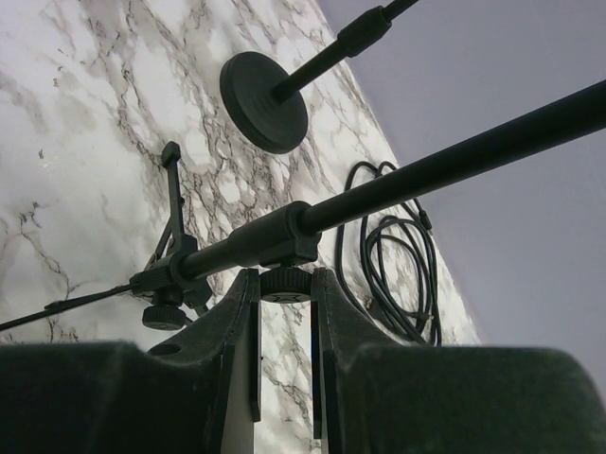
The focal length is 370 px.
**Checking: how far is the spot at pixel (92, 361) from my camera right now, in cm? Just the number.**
3.3

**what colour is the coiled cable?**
Black

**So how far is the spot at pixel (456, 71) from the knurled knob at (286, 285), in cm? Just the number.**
50.2

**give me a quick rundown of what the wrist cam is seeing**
Black gripper fingers are at the bottom of the view, right at a knob on a black stand with splayed legs. Behind it are another black stand with a round base and a coiled cable. Everything sits on a white marble-patterned surface against a plain pale wall.

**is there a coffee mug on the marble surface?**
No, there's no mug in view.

